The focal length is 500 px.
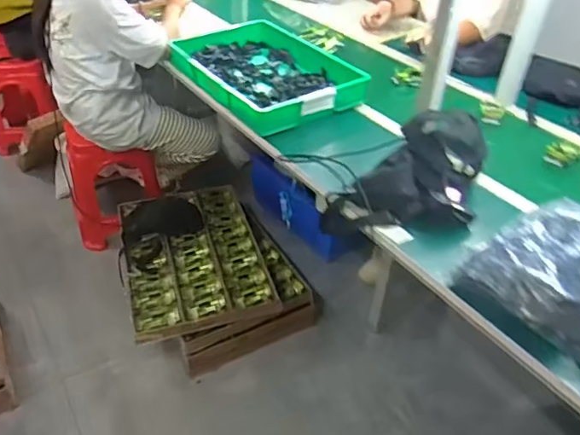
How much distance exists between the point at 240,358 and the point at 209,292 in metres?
0.235

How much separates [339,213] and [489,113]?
2.072 feet

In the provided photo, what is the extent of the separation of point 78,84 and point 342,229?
1087 mm

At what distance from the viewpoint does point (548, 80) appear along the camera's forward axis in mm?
1497

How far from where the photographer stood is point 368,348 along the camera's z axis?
1.681m

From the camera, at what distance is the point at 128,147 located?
5.805ft

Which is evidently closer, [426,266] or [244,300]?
[426,266]

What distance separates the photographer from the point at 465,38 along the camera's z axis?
180.3 cm

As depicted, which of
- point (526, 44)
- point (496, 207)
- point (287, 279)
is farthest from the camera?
point (287, 279)

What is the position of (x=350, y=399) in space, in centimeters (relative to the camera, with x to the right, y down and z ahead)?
(18.2, 55.6, 154.6)

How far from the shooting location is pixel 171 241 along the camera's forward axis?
5.971ft

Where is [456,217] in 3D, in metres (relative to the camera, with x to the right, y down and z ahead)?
(0.332, 0.001, 1.022)

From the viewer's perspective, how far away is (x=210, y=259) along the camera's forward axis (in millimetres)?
1750

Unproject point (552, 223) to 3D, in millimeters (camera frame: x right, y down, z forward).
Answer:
(458, 10, 903)

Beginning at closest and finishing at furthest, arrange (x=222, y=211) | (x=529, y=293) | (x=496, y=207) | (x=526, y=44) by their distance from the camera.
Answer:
(x=529, y=293), (x=496, y=207), (x=526, y=44), (x=222, y=211)

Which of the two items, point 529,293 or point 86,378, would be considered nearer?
point 529,293

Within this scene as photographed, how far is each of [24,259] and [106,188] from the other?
670mm

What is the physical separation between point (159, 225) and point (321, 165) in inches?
34.15

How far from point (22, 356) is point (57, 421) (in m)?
0.362

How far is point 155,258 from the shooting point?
1.750m

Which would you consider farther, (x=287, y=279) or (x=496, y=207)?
(x=287, y=279)

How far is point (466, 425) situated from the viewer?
4.987ft

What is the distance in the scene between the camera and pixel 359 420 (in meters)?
1.504
